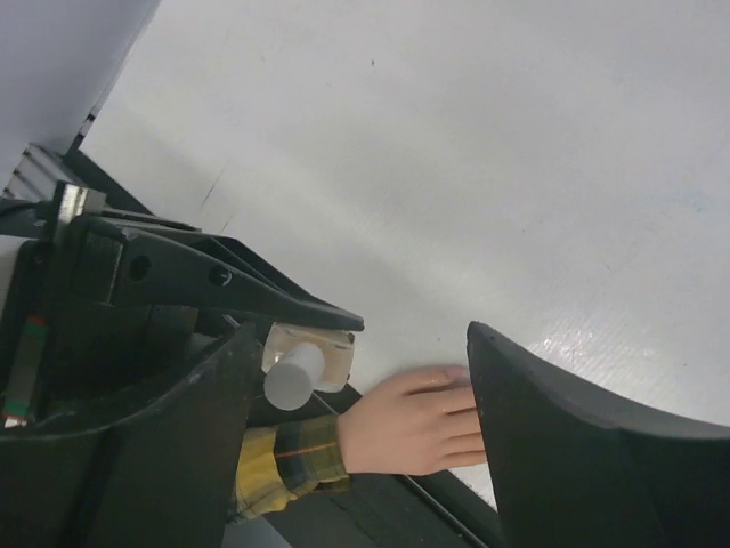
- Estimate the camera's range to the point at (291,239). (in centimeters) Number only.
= 46.3
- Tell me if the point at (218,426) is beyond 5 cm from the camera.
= yes
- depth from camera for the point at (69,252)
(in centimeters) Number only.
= 12.1
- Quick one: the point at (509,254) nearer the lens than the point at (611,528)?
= no
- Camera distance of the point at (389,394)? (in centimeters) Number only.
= 39.4
